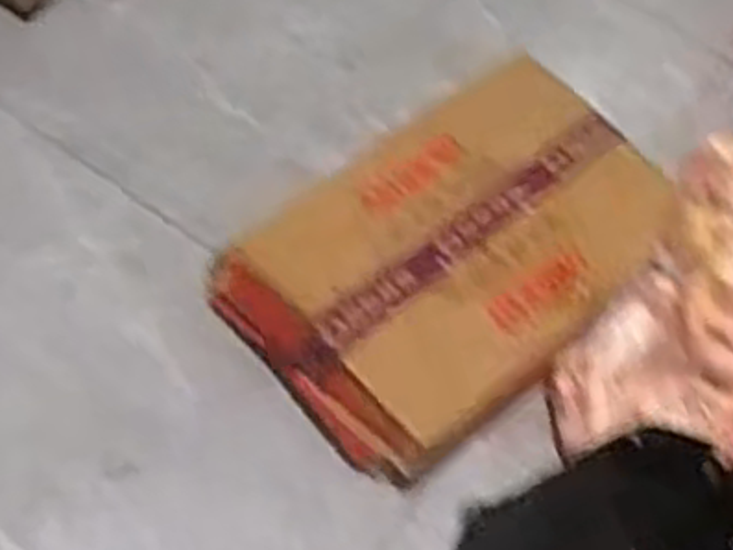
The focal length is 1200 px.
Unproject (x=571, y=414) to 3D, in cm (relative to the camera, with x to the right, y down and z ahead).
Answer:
(26.8, 18.3, 158.5)

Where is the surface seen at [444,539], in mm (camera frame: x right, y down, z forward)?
(98, 336, 1512)

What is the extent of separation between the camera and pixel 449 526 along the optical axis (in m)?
1.52

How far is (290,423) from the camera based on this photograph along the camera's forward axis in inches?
62.92

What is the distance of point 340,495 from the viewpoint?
1.55m

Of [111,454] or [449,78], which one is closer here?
[111,454]

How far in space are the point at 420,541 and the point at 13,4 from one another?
3.780 feet

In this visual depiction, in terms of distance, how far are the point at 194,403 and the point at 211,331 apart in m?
0.10

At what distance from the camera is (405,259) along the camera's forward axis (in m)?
1.54

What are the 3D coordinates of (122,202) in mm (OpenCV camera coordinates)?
(-355, -106, 1737)

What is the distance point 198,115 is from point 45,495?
2.083 ft

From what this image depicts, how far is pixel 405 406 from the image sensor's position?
4.955 feet

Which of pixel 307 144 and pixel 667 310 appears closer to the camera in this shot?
pixel 667 310

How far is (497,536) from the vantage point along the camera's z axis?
1.49 m

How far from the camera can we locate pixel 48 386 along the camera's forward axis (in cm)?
159.1

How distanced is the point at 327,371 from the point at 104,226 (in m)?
0.41

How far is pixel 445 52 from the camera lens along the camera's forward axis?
1840mm

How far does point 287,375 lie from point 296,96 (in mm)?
490

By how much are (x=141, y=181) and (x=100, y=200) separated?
73 mm

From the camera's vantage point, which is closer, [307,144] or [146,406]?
[146,406]

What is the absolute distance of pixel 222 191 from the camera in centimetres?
179.7
